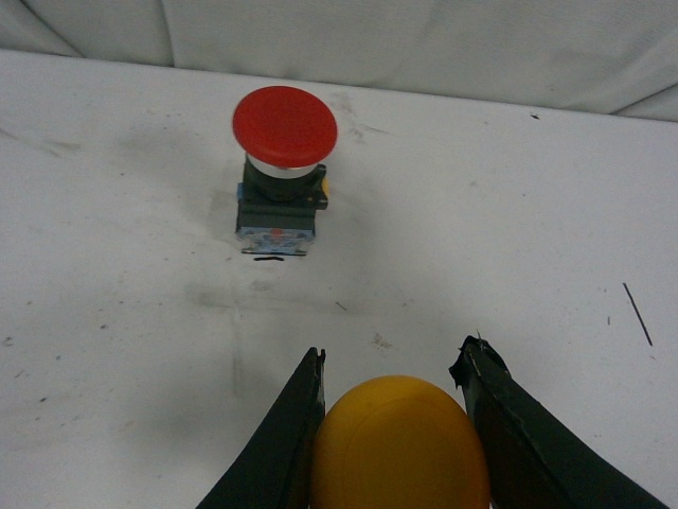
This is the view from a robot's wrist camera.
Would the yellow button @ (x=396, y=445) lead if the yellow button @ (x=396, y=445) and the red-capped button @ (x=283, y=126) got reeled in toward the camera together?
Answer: yes
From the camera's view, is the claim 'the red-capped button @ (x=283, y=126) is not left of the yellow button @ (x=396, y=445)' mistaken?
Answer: yes
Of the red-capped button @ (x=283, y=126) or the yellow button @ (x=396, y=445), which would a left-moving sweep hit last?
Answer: the red-capped button
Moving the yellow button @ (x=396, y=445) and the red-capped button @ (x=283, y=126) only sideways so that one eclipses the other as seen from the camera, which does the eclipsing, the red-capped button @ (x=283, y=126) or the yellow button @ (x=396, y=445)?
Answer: the yellow button
